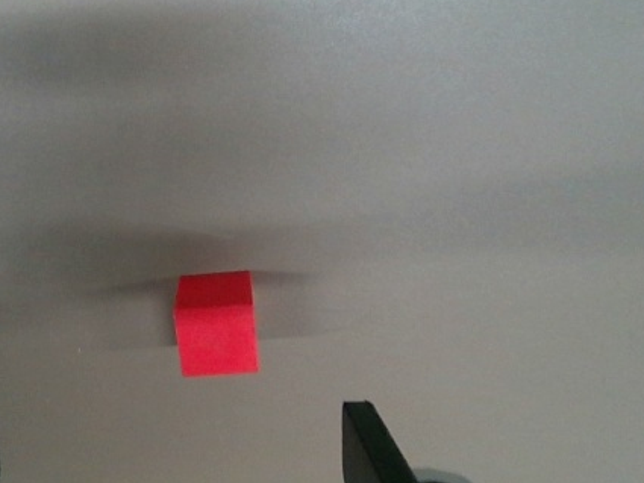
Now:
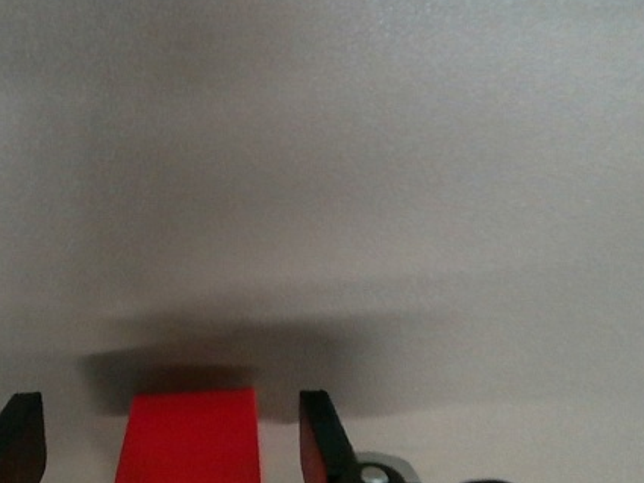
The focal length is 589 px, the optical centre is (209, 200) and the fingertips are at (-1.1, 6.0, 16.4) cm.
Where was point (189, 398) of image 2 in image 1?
[212, 275]
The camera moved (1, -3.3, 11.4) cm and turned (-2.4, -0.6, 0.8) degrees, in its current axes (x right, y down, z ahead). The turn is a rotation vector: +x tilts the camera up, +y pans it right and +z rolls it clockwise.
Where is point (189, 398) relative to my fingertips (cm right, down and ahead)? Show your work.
Same point in image 1: (212, 275)
Lens distortion: small
Corrected for the turn = (212, 275) rotated by (2.4, 0.6, -0.8) degrees = (219, 250)
Parallax in y = 250 − 398 = -148 px
Pixels from centre = 250 − 200 = 50 px
Depth = (focal length × move down − pixels from centre × move ahead) / parallax = (589 × (-3.3) − 50 × 11.4) / (-148) = (-1943.7 − 570) / (-148) = -2513.7 / (-148) = 17.0 cm
Right of the camera = (x − centre x) × depth / focal length = (189 − 209) × 17.0 / 589 = -0.6 cm
Down from the camera = (y − centre y) × depth / focal length = (398 − 200) × 17.0 / 589 = 5.7 cm
From the fingertips = (right, down, depth) − fingertips = (-0.6, 5.7, 17.0) − (-1.1, 6.0, 16.4) = (0.5, -0.3, 0.6) cm
Between the fingers? maybe
